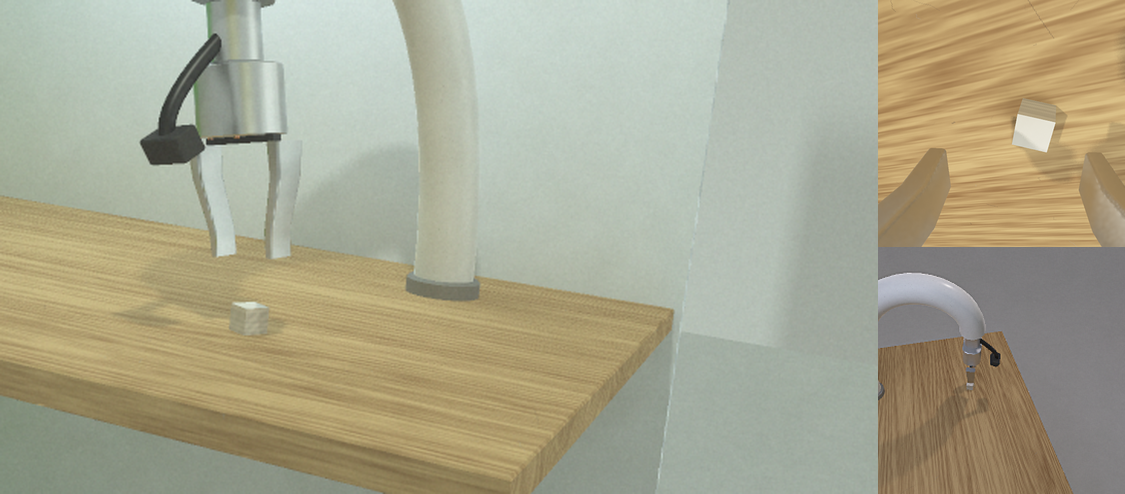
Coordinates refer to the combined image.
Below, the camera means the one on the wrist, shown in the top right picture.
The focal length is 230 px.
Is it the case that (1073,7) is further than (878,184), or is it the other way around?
(878,184)

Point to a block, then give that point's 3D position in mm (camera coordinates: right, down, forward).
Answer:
(1034, 125), at (21, 1, 147)

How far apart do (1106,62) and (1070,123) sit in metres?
0.049

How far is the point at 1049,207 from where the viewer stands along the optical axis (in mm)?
218

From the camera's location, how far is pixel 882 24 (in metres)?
0.162

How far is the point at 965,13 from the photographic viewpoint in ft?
0.479

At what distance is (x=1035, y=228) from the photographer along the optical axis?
238mm

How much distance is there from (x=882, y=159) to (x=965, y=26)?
156 mm

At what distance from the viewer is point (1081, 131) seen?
0.557 feet

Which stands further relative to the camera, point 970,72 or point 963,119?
point 963,119

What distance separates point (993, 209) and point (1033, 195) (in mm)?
48

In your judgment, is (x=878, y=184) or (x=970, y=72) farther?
(x=878, y=184)

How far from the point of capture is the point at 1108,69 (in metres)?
0.143

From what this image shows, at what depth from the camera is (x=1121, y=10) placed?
126 mm

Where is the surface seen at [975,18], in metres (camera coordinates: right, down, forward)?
(-0.016, -0.066, 0.146)

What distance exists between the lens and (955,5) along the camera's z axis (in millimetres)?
145

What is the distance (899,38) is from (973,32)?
54mm

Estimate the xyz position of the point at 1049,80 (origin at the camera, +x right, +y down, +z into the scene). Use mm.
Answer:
(33, -29, 155)
